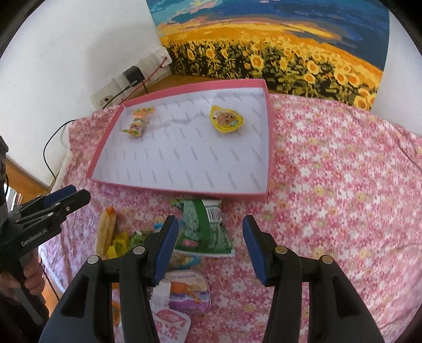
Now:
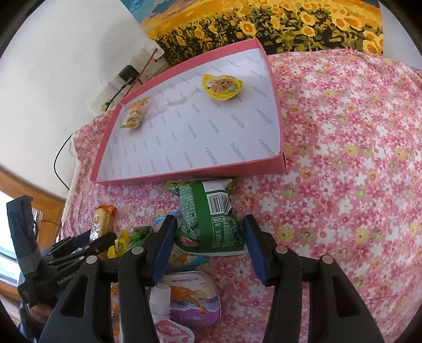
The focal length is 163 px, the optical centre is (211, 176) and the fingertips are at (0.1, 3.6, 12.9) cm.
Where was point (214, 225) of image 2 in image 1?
[211, 230]
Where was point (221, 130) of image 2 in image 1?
[220, 159]
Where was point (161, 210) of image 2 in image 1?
[160, 218]
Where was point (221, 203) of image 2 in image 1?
[217, 215]
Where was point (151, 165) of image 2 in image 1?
[152, 175]
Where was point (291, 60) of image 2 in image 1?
[288, 104]
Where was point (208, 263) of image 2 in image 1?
[200, 264]
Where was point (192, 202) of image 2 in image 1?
[194, 212]
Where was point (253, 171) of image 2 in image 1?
[243, 198]
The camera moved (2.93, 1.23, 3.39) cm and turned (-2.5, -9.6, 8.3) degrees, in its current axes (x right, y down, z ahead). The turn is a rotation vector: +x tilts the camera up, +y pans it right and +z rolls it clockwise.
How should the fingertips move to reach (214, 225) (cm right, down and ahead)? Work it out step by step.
In image 1: (211, 230)
Lens distortion: small
With the camera's turn undone = (211, 230) rotated by (2.5, 9.6, -8.3) degrees = (246, 221)
Shift in x = 246 - 214 = 32 px
Pixels from centre = 246 - 211 = 35 px
Depth = (focal length * move right - pixels from centre * move ahead) / shift = (163 * 2.93 - 35 * 3.39) / 32 = (477.59 - 118.65) / 32 = 358.94 / 32 = 11.2 cm
Right of the camera = (x - centre x) * depth / focal length = (214 - 211) * 11.2 / 163 = 0.2 cm
Down from the camera = (y - centre y) * depth / focal length = (225 - 176) * 11.2 / 163 = 3.4 cm
From the fingertips = (right, down, depth) - fingertips = (0.2, 3.4, 11.2) - (0.1, 3.6, 12.9) = (0.1, -0.2, -1.7) cm
Would closing now pinch that exact spot? yes
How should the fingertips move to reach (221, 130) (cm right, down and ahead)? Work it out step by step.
In image 1: (220, 159)
Lens distortion: small
With the camera's turn undone = (220, 159) rotated by (2.5, 9.6, -8.3) degrees = (245, 148)
Shift in x = 245 - 221 = 24 px
Pixels from centre = 245 - 211 = 34 px
Depth = (focal length * move right - pixels from centre * move ahead) / shift = (163 * 2.93 - 34 * 3.39) / 24 = (477.59 - 115.26) / 24 = 362.33 / 24 = 15.1 cm
Right of the camera ≈ 1.0 cm
Down from the camera ≈ -4.5 cm
From the fingertips = (right, down, depth) - fingertips = (1.0, -4.5, 15.1) - (0.1, 3.6, 12.9) = (0.9, -8.1, 2.2) cm
Would closing now pinch that exact spot? no
